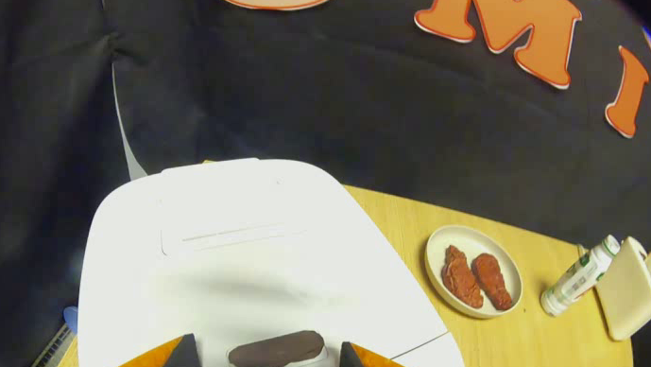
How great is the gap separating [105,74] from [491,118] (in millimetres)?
842

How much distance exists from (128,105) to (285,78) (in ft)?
1.345

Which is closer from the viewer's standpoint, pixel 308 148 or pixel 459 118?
pixel 459 118

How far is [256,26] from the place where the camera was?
493 millimetres

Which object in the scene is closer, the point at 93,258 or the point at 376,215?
the point at 93,258

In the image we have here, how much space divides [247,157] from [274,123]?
0.405 ft

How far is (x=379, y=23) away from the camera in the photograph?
461 mm

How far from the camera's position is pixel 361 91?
21.38 inches

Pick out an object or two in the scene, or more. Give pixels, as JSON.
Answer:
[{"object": "dark oblong button", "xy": [276, 349]}]

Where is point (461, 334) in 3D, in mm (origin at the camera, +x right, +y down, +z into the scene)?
(194, 214, 328)

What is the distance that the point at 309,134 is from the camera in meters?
0.616

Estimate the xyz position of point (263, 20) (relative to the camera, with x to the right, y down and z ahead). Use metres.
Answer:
(-0.097, -0.355, 0.485)

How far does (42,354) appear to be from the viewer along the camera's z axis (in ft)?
1.389

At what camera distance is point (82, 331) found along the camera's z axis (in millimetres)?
115

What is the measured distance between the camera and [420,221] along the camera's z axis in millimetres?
553

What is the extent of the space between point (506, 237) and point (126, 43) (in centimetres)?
97.1

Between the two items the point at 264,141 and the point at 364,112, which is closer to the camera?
the point at 364,112

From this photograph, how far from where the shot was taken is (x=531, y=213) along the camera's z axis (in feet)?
1.978
